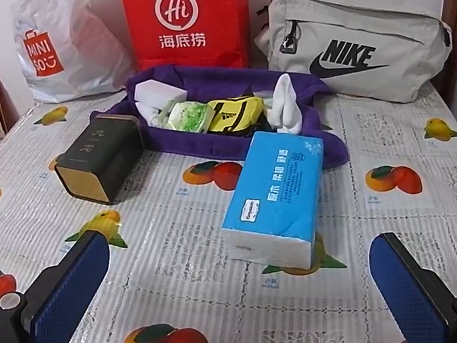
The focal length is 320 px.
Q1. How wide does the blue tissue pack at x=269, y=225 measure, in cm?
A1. 8.7 centimetres

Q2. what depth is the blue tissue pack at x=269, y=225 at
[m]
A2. 0.295 metres

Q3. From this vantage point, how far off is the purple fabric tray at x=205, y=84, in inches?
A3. 24.4 inches

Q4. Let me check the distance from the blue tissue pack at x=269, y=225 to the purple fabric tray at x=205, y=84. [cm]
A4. 39.1 centimetres

